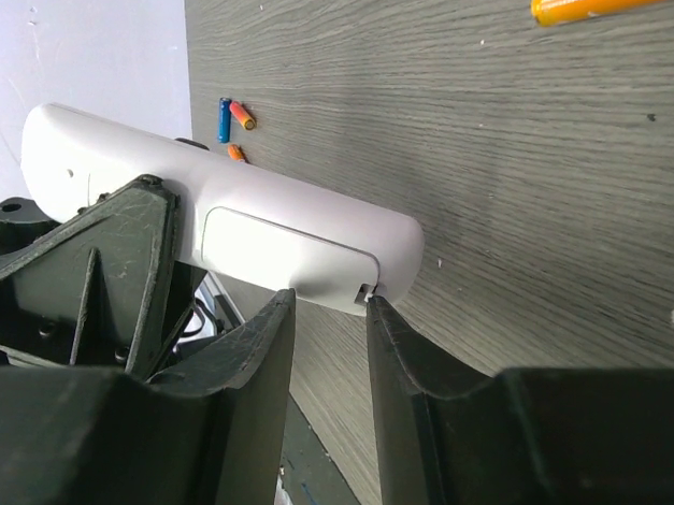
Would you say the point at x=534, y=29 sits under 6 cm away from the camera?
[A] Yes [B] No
[B]
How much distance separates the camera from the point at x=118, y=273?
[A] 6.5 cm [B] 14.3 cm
[B]
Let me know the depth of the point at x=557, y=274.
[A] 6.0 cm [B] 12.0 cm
[B]
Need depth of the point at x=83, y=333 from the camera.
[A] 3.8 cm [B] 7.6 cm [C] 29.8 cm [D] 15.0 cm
[D]
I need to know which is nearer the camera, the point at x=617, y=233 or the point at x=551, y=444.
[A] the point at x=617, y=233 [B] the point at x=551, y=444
[B]
